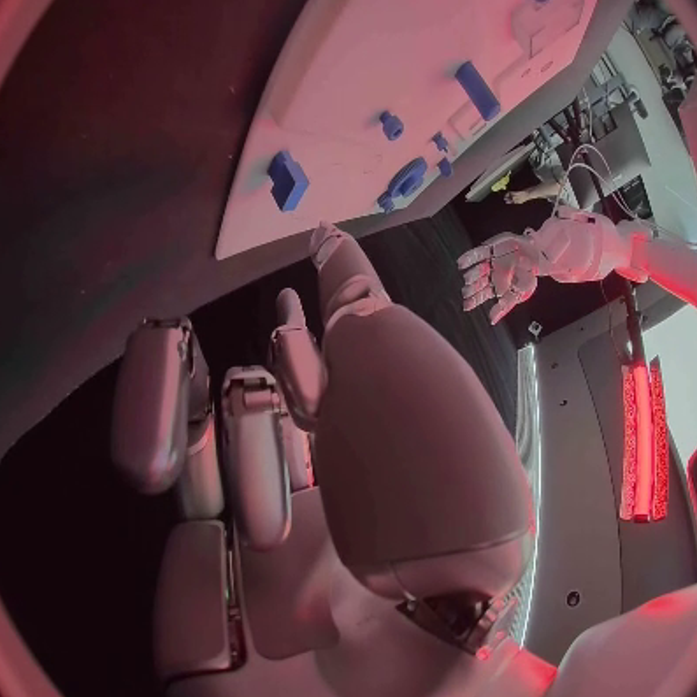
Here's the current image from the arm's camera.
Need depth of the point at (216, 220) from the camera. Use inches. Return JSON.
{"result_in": 5.7}
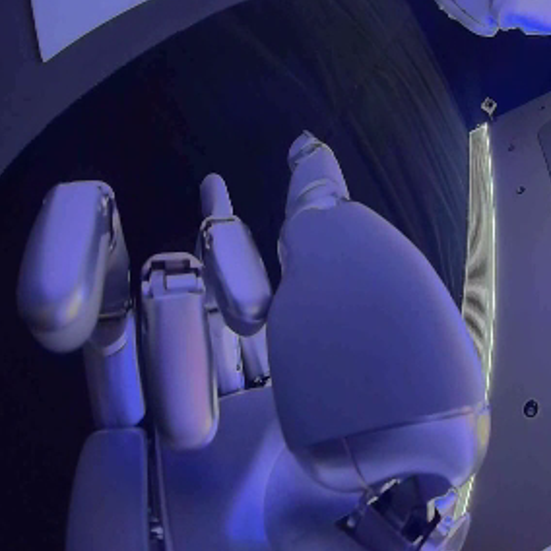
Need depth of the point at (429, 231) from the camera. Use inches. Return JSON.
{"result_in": 47.5}
